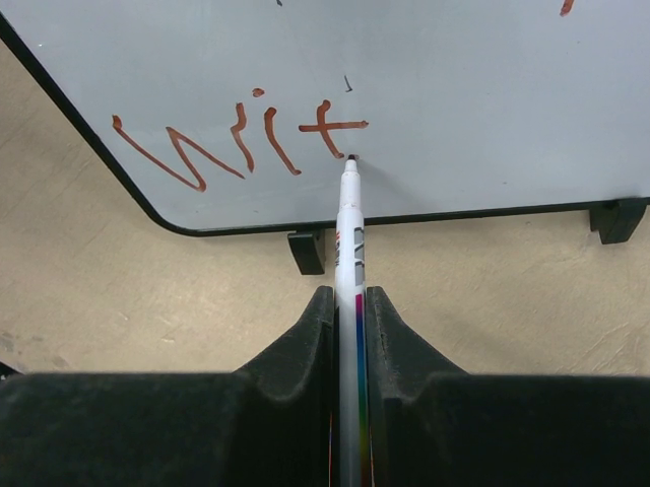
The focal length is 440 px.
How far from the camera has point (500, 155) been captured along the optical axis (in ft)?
0.591

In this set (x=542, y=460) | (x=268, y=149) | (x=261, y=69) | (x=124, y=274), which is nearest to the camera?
(x=542, y=460)

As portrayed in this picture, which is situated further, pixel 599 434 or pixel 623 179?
pixel 623 179

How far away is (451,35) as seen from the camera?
13.8 cm

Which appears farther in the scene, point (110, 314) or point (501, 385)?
point (110, 314)

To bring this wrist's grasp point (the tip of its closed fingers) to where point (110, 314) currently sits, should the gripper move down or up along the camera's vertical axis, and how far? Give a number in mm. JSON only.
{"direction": "down", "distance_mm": 24}

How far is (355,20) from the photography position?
0.137 m

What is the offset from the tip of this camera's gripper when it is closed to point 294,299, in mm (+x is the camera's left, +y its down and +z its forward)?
(27, 15, 106)

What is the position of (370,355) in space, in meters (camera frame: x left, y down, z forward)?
(-0.009, 0.023, 0.090)

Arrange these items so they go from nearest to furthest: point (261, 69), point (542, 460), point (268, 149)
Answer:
point (542, 460), point (261, 69), point (268, 149)

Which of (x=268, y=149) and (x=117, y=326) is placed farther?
(x=117, y=326)

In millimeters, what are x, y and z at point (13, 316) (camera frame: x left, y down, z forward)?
(186, 44, 276)

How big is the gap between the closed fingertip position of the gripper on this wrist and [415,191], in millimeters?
75

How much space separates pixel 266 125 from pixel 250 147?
0.57 inches

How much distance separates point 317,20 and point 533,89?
8.0cm

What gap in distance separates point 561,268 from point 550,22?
146 mm

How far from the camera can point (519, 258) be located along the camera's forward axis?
239 millimetres

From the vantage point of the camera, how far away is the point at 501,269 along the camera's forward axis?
0.788ft

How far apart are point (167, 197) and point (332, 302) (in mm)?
122

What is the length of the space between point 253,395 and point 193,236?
0.709 feet

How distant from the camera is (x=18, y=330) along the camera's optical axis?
276 mm

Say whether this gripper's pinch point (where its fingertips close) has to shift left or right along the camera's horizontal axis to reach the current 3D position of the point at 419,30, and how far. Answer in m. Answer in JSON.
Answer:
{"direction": "right", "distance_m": 0.021}

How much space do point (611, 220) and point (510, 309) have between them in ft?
0.230

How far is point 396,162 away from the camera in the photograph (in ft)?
0.616

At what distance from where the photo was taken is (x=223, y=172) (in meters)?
0.198

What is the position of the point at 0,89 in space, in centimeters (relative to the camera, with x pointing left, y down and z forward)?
(18.9, -9.0, 27.1)

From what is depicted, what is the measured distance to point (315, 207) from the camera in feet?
0.708
